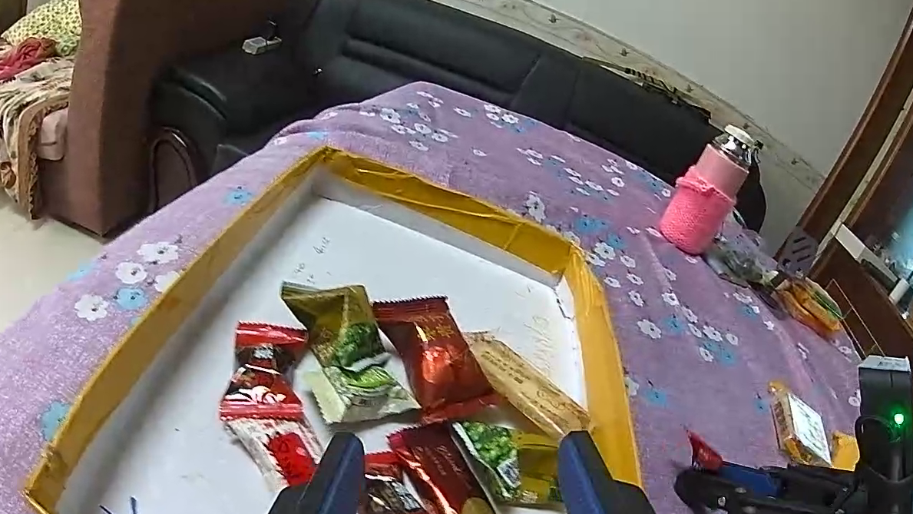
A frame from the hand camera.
> Can you measure the sorted packets at x=433, y=359 to the shallow yellow-walled cardboard tray at x=610, y=355? Round it. Tell me briefly.
About 4 inches apart.
> Before I pick it up, is the sorted packets at x=433, y=359 wider than 2 inches?
No
> Compare the depth of the sorted packets at x=433, y=359 and the shallow yellow-walled cardboard tray at x=610, y=355; which is closer to the camera? Tell me briefly.
Should be the sorted packets.
